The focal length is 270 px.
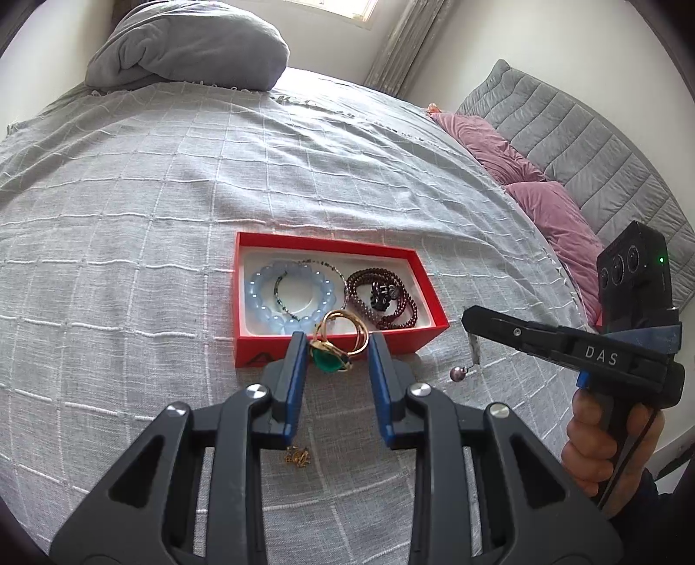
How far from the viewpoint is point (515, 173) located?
3.138ft

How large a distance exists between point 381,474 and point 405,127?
0.997 m

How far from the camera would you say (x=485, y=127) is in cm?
114.7

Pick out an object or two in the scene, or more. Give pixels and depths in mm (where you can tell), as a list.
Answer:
- dark red bead strand (400, 315)
- red jewelry box (256, 348): 164 mm
- pale blue bead bracelet (261, 300)
- green stone (332, 359): 124 mm
- small gold earring (298, 456): 163 mm
- grey pillow (187, 48)

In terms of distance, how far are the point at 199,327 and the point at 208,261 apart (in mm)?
71

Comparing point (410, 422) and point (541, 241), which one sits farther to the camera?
point (541, 241)

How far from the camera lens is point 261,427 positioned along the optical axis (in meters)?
0.067

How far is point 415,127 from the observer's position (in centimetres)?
92.1

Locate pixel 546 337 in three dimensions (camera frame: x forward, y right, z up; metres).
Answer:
(0.105, 0.110, -0.033)

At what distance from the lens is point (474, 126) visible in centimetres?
114.7

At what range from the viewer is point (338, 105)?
74.4 cm

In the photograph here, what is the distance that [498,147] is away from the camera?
1.048 metres

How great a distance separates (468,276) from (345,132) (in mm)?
436

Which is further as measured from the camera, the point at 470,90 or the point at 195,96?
the point at 470,90

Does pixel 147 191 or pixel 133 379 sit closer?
pixel 133 379

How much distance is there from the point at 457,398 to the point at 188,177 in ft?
1.362

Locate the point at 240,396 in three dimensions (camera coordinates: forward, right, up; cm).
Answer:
(7.4, -3.0, -3.8)

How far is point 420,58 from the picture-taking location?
1770 millimetres
